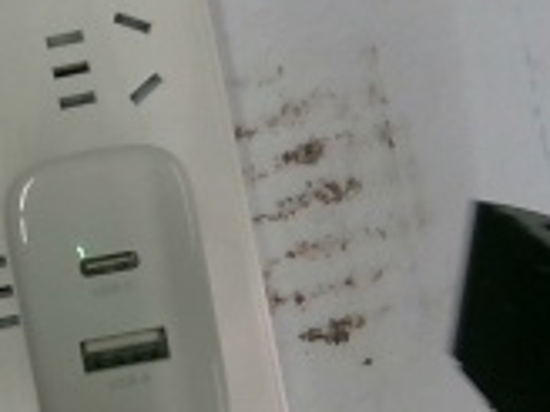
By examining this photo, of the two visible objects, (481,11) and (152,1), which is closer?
(152,1)

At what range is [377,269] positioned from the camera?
0.19 m

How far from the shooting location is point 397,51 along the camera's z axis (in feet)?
0.62

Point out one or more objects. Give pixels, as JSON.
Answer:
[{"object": "white USB charger", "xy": [122, 306]}]

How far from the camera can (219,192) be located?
0.501 feet

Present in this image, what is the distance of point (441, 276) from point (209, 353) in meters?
0.08

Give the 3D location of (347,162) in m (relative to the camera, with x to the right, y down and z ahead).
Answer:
(0.017, -0.011, 0.189)

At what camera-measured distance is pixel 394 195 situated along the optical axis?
0.19 meters

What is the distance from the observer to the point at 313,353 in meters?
0.19

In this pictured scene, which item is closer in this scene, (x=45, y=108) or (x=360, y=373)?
(x=45, y=108)

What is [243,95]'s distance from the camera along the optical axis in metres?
0.18

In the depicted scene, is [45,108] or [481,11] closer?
[45,108]

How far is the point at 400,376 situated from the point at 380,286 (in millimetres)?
24

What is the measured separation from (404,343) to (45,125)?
107mm

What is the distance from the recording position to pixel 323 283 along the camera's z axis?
0.19m

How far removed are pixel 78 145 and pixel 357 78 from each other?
0.07m

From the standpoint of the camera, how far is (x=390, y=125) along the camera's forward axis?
191 mm

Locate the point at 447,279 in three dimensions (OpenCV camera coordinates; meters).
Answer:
(0.042, 0.019, 0.197)
